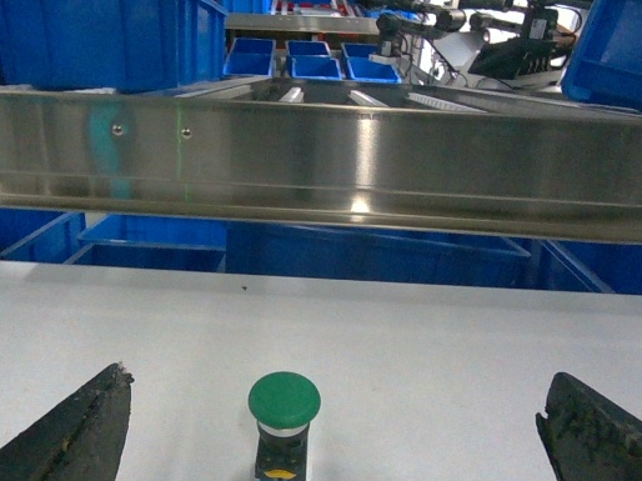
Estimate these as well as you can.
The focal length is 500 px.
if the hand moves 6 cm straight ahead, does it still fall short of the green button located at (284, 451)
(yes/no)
Yes
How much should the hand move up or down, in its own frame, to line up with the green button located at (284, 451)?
13.9 cm down
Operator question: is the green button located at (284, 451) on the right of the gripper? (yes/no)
No
